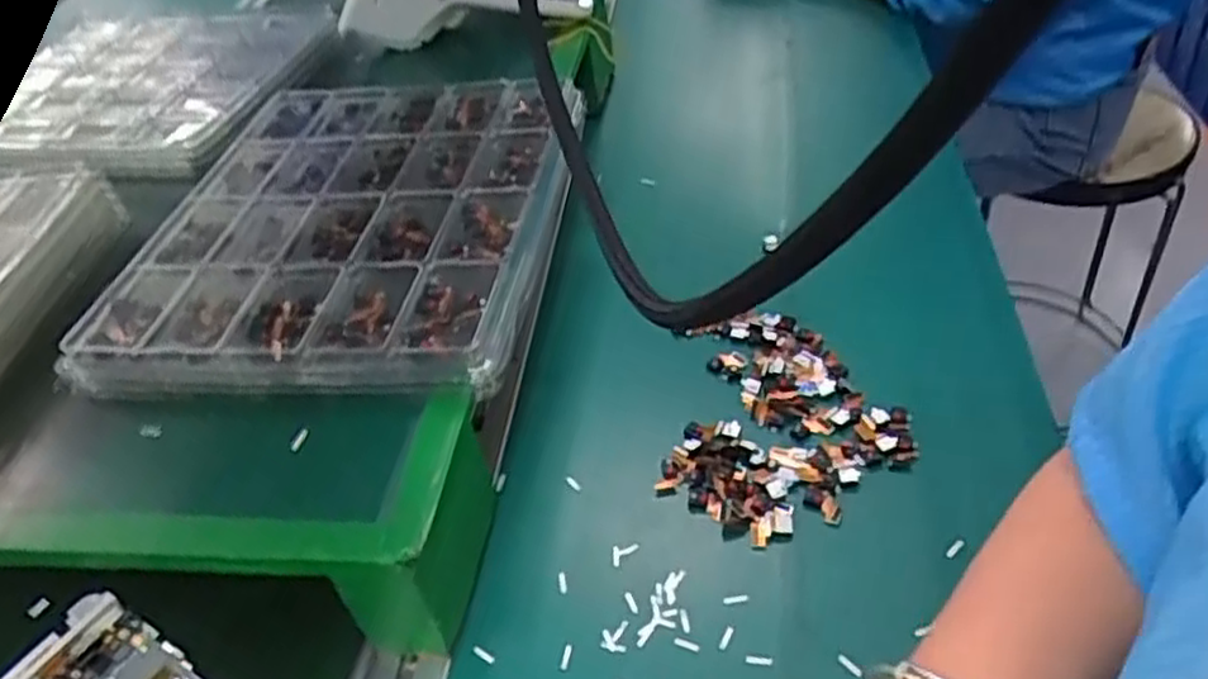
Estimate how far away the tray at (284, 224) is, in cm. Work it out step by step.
Endpoints: (59, 340), (518, 337)
Real size ≈ 27.6 cm
Size in the image = sqrt((518 - 59)^2 + (340 - 337)^2) = 459 px
Focal length ≈ 880 px
Distance = focal length * real size / size in the image = 880 * 27.6 / 459 = 52.9 cm
